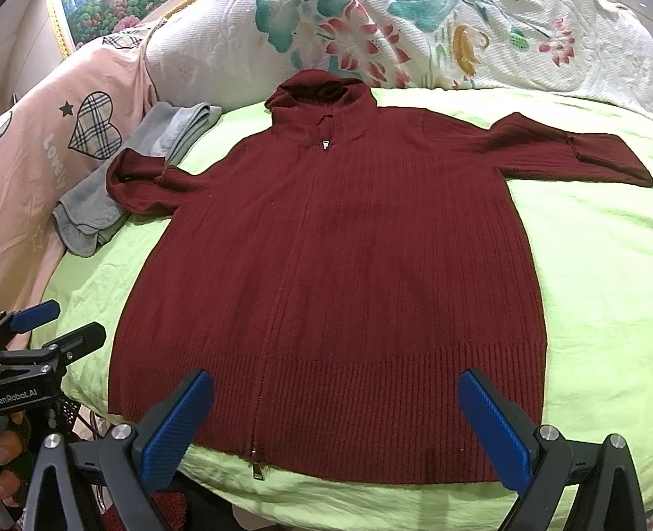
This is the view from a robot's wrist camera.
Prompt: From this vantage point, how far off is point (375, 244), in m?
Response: 0.267 meters

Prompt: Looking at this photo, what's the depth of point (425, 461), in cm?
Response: 13.5 centimeters

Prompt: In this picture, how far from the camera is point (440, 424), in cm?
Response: 14.7 centimeters

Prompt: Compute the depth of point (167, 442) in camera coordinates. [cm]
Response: 6.5 centimeters

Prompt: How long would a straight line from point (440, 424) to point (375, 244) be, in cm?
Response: 16.8 centimeters

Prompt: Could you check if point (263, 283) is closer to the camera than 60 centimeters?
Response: yes

